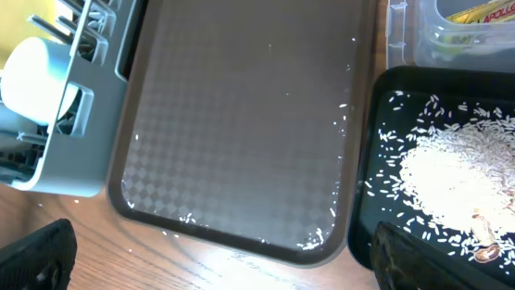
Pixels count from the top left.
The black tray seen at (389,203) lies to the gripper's right.
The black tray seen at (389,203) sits 0.290 meters from the camera.
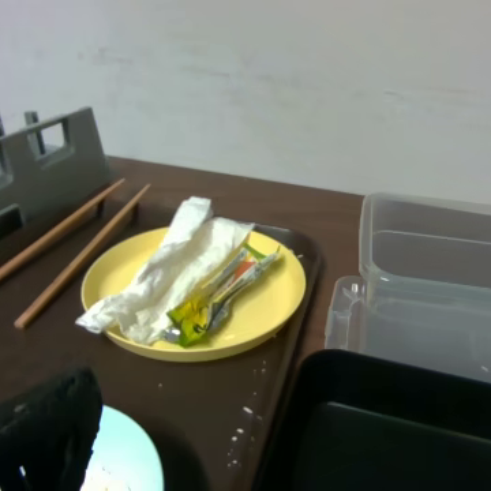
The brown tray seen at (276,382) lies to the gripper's left.
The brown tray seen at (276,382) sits 0.310 meters from the camera.
